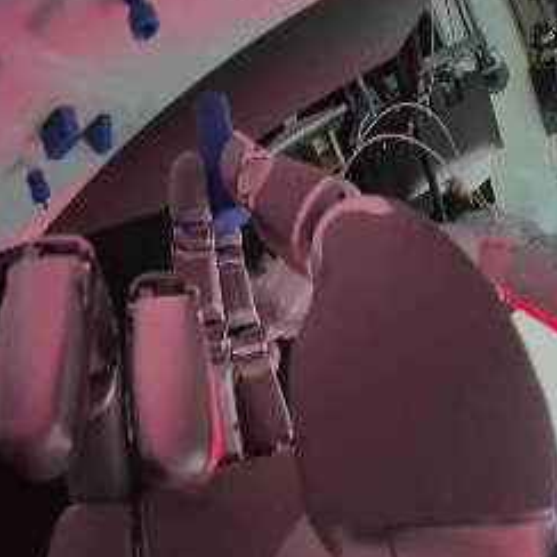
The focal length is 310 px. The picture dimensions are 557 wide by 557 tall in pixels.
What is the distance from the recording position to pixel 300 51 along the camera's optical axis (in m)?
0.30

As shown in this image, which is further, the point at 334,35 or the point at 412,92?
the point at 412,92

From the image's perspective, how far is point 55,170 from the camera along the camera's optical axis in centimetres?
19.8

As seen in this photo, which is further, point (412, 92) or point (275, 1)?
point (412, 92)

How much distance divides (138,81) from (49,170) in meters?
0.09

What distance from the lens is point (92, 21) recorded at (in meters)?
0.11

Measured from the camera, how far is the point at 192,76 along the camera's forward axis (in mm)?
221

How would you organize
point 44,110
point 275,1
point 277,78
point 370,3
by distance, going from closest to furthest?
point 44,110 → point 275,1 → point 370,3 → point 277,78

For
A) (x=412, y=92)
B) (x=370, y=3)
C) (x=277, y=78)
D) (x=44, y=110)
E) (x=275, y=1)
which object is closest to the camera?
(x=44, y=110)

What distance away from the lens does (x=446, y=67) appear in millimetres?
1215

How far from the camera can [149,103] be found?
217 mm

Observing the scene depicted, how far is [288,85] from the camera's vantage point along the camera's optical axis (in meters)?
0.38

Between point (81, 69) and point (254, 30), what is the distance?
0.13 meters

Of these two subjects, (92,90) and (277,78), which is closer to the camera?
(92,90)

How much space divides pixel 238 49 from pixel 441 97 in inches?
57.34

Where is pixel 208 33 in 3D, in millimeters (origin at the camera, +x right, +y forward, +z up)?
(-48, 177, 130)

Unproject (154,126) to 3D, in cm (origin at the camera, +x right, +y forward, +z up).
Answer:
(-11.8, 26.3, 11.3)

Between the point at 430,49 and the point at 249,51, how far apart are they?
4.388 feet

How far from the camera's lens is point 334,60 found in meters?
0.38

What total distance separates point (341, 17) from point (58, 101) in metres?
0.26

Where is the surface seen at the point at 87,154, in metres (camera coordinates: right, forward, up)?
(-0.156, 0.216, 0.080)

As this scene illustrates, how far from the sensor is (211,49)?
0.651 ft

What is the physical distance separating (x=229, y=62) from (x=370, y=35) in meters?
0.23
